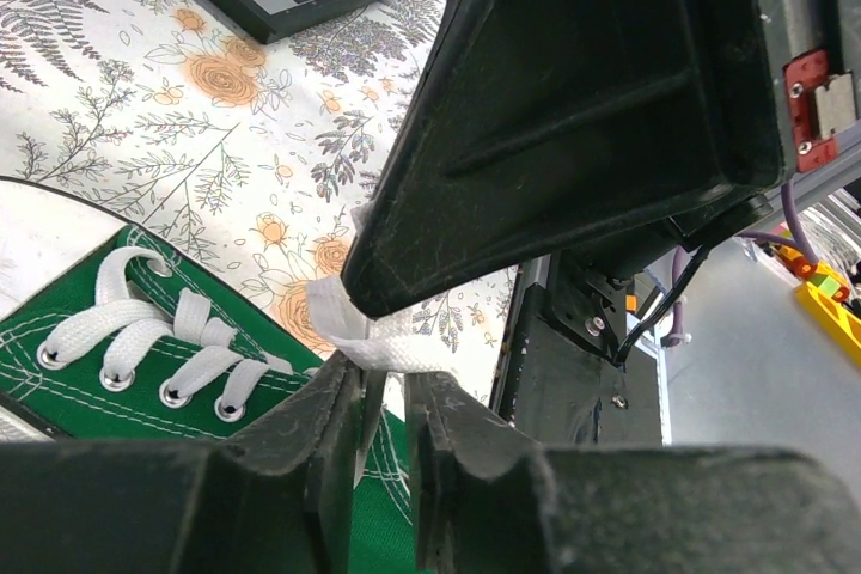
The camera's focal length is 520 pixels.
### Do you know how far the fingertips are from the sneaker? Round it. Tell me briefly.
The sneaker is 9cm away.

